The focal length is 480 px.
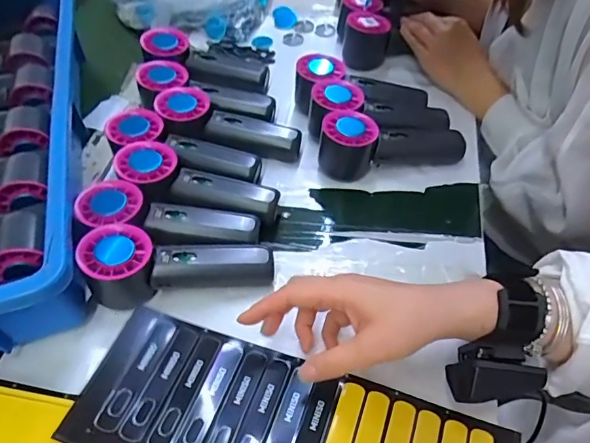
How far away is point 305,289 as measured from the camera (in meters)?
0.325

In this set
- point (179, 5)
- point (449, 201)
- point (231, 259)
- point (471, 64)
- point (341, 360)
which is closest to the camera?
point (341, 360)

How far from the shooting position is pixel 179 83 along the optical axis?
56.7 centimetres

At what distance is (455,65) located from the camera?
0.608 metres

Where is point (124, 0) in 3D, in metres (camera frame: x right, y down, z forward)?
(-0.251, -0.322, 0.752)

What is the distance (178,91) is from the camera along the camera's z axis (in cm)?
55.7

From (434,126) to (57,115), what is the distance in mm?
396

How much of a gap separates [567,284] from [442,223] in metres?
0.160

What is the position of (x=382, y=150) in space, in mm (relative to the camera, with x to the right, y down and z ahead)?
(93, -74, 514)

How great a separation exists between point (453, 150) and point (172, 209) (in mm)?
303

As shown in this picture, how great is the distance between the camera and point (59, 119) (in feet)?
1.672

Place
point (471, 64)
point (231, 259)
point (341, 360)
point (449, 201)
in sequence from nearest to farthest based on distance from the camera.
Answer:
point (341, 360)
point (231, 259)
point (449, 201)
point (471, 64)

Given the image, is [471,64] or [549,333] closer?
[549,333]

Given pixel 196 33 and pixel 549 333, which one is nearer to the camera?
pixel 549 333

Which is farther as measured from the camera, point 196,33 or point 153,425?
point 196,33

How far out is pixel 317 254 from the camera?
1.469ft

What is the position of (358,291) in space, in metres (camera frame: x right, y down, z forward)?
(0.043, 0.048, 0.317)

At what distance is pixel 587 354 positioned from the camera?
12.39 inches

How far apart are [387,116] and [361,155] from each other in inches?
2.13

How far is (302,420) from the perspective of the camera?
329 millimetres

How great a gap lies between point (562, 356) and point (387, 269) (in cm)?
15.9

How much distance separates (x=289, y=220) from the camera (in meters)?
0.482

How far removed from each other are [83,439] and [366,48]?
1.771ft
